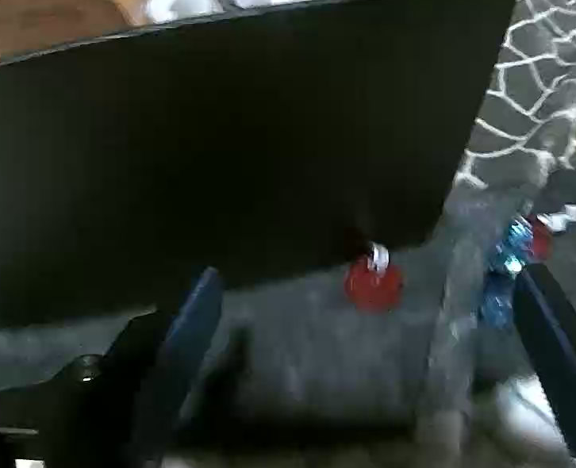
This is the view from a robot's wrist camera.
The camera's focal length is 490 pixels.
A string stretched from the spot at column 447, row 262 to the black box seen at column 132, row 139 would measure 13 centimeters.
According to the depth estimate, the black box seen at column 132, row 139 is 11 centimeters from the camera.
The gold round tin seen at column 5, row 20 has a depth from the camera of 16 centimeters.
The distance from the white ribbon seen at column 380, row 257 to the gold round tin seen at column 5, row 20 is 17 centimeters.
